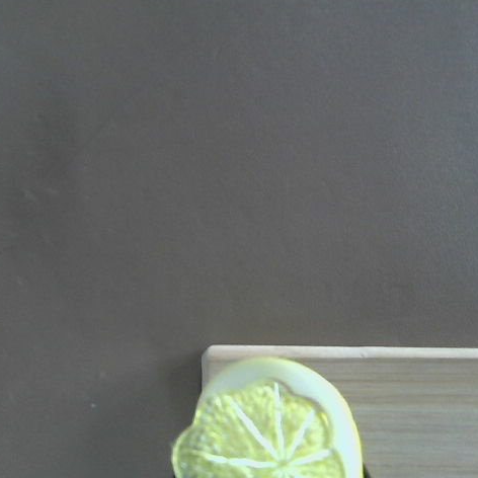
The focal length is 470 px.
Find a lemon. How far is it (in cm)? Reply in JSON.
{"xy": [271, 419], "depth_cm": 13.3}
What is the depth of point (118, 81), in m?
0.221
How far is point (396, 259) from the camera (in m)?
0.205
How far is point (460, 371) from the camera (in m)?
0.182
